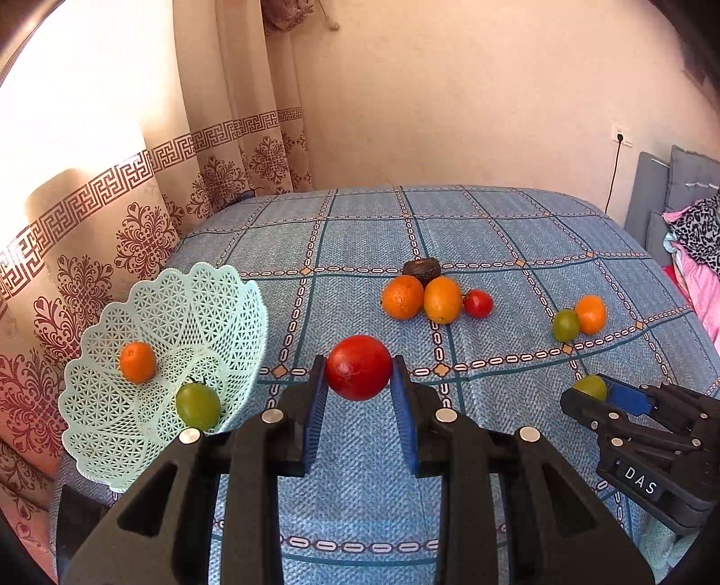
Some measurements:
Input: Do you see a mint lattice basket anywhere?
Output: yes
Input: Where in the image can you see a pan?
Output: I can't spot any pan.
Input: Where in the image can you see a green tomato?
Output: (197,405)
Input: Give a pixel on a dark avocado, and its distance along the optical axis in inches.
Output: (422,268), 10.1 inches
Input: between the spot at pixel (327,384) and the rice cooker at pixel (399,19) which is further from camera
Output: The camera can't see the rice cooker from here.
